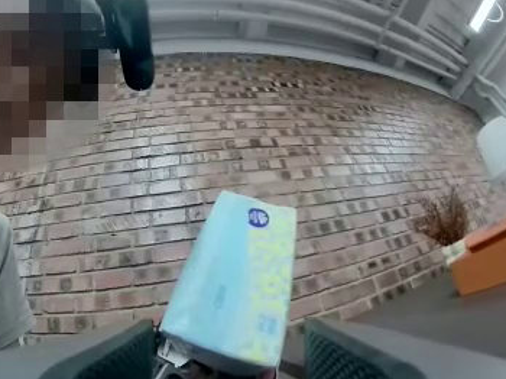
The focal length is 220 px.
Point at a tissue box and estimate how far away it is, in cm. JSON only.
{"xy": [226, 314], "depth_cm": 12.4}
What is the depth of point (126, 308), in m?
0.544
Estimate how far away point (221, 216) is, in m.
0.172
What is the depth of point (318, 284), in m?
0.622
